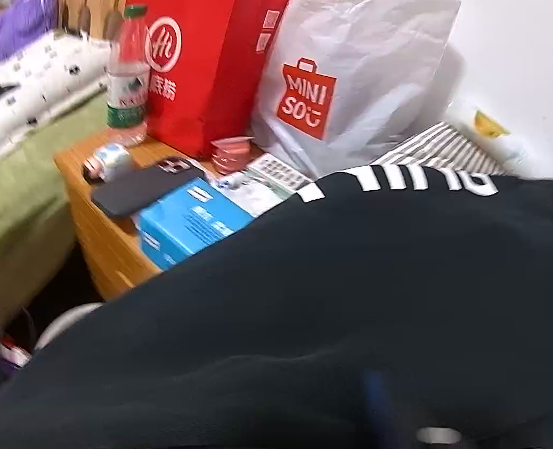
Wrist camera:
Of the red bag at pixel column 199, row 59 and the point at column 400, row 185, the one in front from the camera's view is the point at column 400, row 185.
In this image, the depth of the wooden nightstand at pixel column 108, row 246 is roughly 405 mm.
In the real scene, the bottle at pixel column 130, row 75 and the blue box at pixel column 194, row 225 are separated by 270 mm, point to point.
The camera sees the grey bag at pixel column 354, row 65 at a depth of 355 mm.
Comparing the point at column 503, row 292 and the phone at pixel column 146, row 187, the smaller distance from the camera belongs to the point at column 503, row 292.
